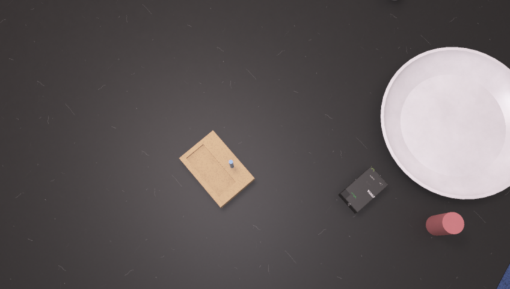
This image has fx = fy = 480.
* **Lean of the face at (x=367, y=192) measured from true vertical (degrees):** 90
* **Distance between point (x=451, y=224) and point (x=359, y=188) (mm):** 139
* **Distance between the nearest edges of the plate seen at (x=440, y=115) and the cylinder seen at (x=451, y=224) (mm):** 28
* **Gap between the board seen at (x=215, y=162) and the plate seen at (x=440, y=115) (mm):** 211
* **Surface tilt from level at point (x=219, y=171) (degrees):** 1
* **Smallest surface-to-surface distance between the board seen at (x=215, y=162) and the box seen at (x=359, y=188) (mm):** 133
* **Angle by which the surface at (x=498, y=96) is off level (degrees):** 27
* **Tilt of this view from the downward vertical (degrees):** 12
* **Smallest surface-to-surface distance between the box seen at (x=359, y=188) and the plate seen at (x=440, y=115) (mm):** 31
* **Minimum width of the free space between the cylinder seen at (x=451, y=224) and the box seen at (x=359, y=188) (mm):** 82
